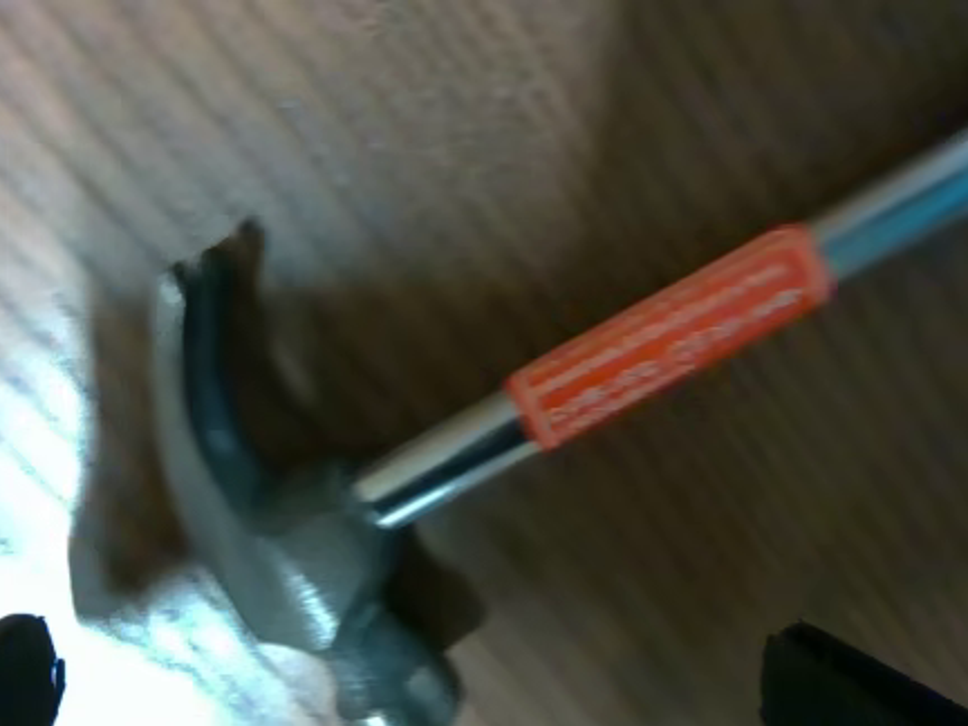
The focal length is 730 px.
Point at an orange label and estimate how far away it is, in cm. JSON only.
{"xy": [693, 323], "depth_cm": 7.8}
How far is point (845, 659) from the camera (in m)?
0.081
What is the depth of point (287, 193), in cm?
8.7
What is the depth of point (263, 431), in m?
0.096
